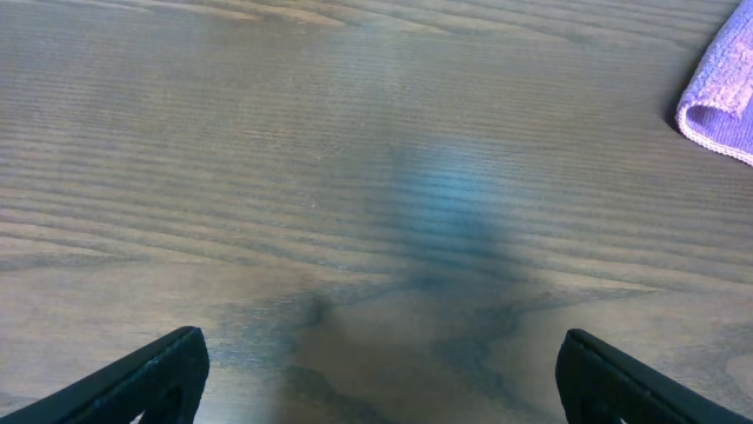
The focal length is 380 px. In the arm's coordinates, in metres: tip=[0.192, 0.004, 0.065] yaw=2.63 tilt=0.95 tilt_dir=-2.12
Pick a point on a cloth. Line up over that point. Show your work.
Cloth: pixel (714, 113)
Going straight down, the gripper lands at: (367, 378)
Error right in the image ≈ 0.218 m
Error up in the image ≈ 0.157 m
Image right, in the arm's axes = (cos(yaw), sin(yaw)) = (cos(2.63), sin(2.63)) = (-0.872, 0.490)
Image up, in the arm's axes = (-sin(yaw), cos(yaw)) = (-0.490, -0.872)
Move = error right · image right + error up · image up = 0.218 · (-0.872, 0.490) + 0.157 · (-0.490, -0.872) = (-0.267, -0.030) m
Goal = tip + move = (0.192, 0.004) + (-0.267, -0.030) = (-0.075, -0.026) m
Length of the move = √((-0.267)² + (-0.030)²) = 0.269 m
Already lined up (within 0.02 m)? 0.269 ≥ 0.02, so no
